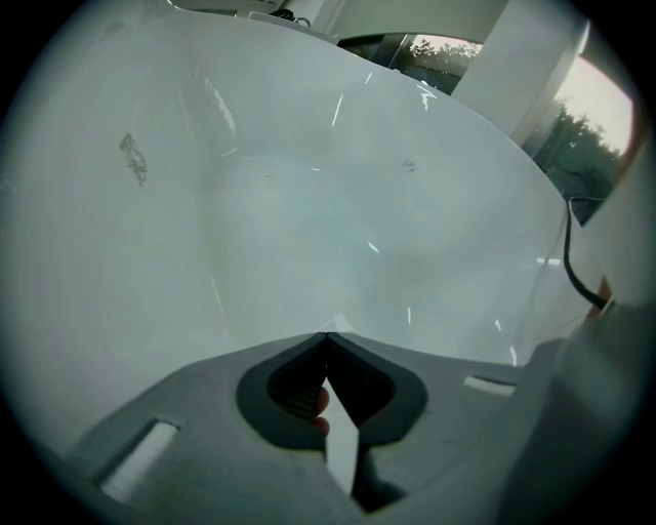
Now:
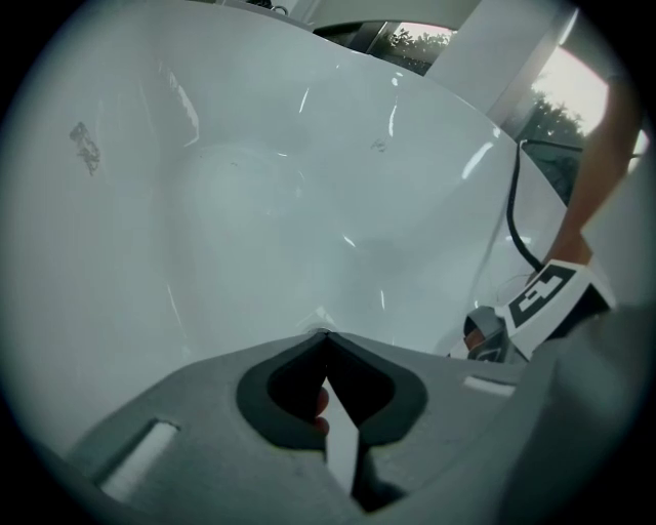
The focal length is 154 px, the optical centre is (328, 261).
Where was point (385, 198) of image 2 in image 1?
[413, 217]
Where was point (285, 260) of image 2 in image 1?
[318, 272]
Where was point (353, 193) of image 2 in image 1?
[382, 210]
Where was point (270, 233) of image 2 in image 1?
[304, 245]
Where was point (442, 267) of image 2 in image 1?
[463, 286]
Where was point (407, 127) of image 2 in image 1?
[436, 148]
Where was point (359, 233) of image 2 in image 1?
[387, 249]
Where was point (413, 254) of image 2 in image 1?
[437, 272]
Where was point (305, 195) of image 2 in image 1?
[337, 210]
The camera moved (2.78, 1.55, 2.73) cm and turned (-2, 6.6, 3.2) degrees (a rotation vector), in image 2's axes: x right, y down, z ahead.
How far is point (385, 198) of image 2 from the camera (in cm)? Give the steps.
In image 1: (413, 217)
Lens distortion: too large to triangulate
Estimated depth ≈ 32.6 cm
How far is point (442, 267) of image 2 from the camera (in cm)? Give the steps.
In image 1: (463, 286)
Lens distortion: too large to triangulate
Estimated depth ≈ 26.3 cm
